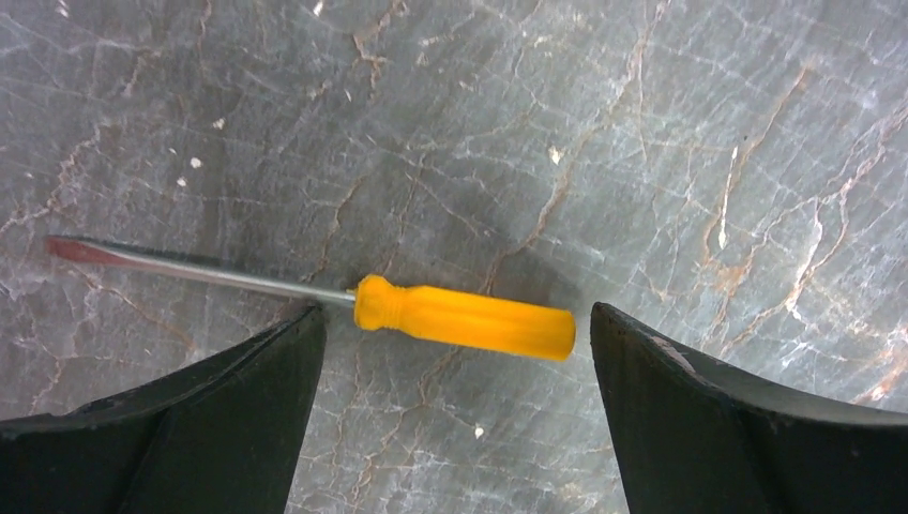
Q1. How far away from the viewer does the yellow-handled screwdriver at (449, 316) sit?
A1. Approx. 13.9 cm.

